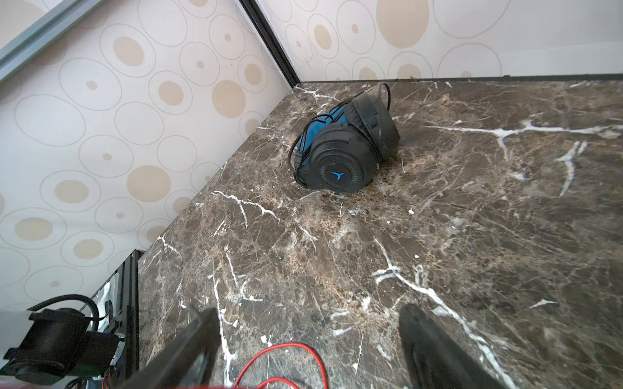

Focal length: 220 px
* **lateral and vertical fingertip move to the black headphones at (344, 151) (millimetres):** right 48, up 3
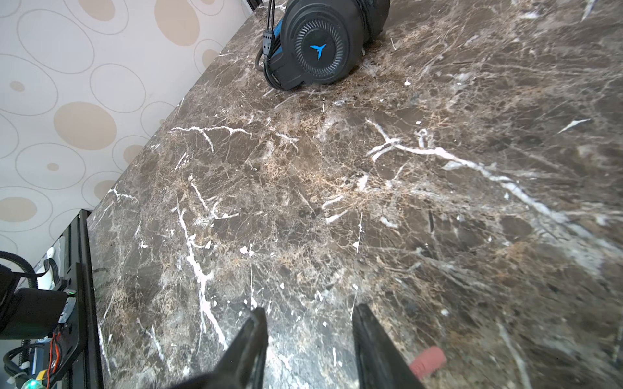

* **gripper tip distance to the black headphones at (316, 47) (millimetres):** 260
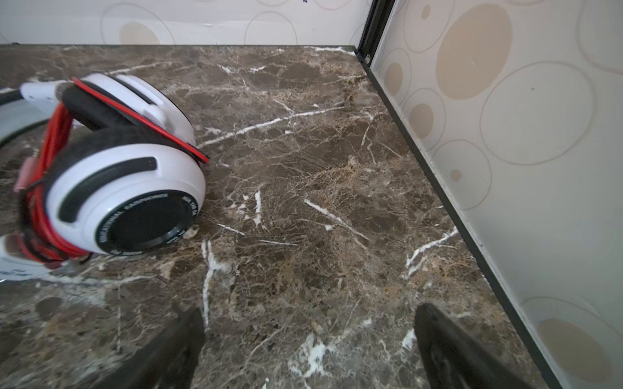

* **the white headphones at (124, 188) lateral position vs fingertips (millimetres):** left 119
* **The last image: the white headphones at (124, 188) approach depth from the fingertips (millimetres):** 67
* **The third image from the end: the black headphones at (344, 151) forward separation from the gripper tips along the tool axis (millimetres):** 216
